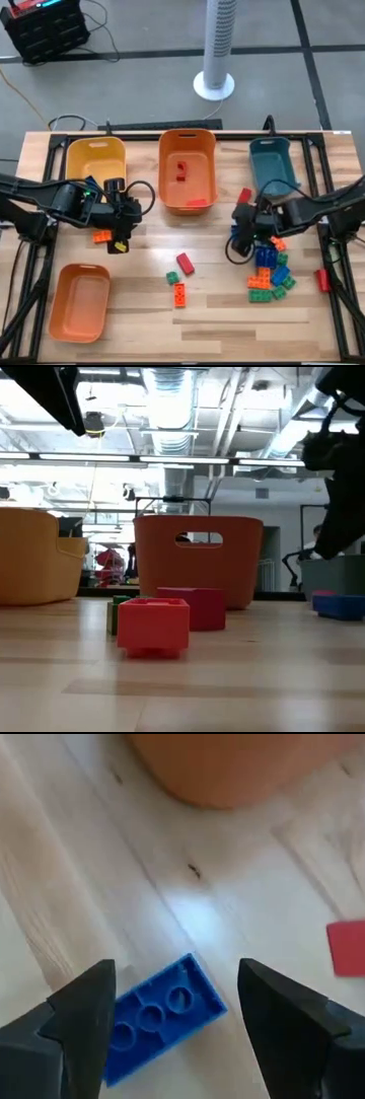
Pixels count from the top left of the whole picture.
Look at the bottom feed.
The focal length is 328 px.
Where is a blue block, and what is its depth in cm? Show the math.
Pixel: (163, 1013)
Edges: (130, 990), (168, 1049)
Apparent size = √((168 − 130)² + (1049 − 990)²) = 70 px
Actual size ≈ 3.0 cm
Distance from the camera = focal length × actual size / apparent size = 328 × 3.0 / 70 = 14.1 cm
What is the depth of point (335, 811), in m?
0.196
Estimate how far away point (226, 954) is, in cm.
17.8
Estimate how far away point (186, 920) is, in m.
0.182
